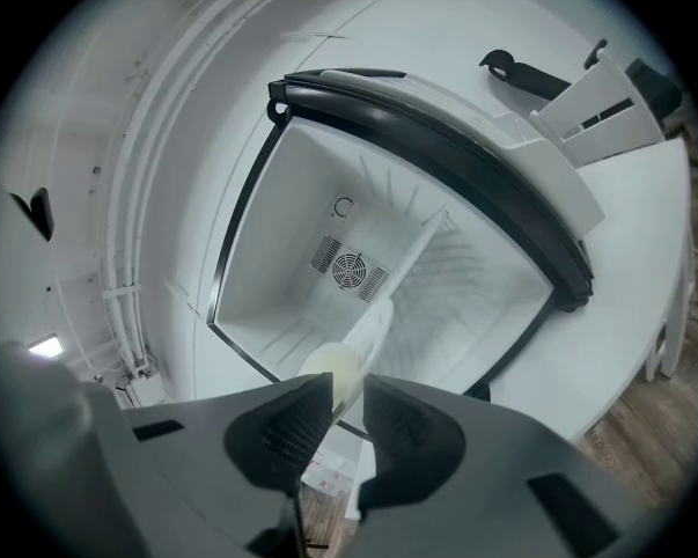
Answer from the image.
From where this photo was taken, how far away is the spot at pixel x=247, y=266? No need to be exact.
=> roughly 29 cm
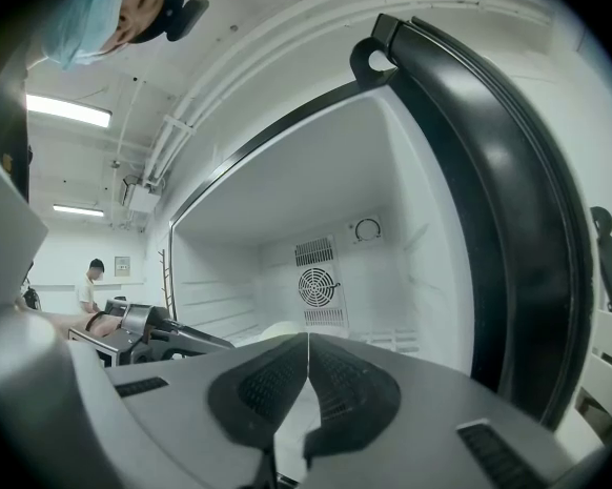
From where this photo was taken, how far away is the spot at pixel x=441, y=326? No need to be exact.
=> roughly 8 cm
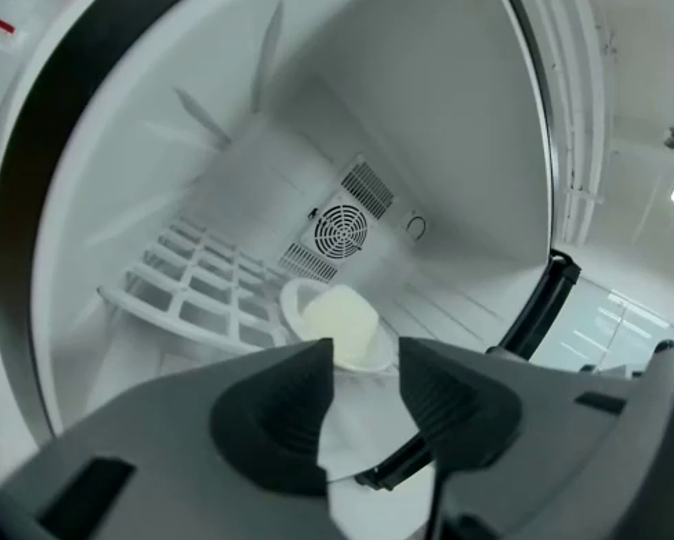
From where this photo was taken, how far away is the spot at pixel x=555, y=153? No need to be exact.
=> roughly 10 cm
